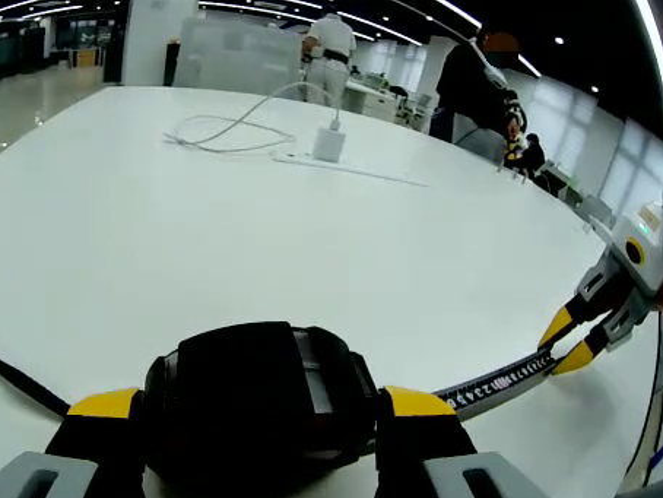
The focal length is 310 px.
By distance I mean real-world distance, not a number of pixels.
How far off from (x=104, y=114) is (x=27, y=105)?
377.6 centimetres

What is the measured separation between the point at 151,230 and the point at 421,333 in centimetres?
24.5

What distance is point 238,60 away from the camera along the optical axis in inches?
36.31

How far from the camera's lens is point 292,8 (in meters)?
4.885

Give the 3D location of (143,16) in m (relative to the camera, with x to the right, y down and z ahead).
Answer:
(-2.646, -3.658, 3.090)

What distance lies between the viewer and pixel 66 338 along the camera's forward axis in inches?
5.12

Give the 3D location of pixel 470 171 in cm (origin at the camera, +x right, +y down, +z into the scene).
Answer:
(44.8, -23.7, 88.6)

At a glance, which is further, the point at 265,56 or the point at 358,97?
the point at 358,97

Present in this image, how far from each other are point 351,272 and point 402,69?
22.475 ft

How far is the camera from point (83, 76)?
319.9 cm

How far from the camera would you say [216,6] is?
4.488 meters

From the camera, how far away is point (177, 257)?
0.221 m

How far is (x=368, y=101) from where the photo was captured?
3.110m

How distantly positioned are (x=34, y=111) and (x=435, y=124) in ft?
12.778

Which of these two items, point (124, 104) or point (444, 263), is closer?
point (444, 263)

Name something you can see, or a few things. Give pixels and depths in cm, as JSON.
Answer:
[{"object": "case", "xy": [256, 399], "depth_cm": 7.3}]

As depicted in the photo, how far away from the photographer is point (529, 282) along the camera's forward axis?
39.1 cm

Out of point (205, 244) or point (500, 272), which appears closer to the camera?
point (205, 244)
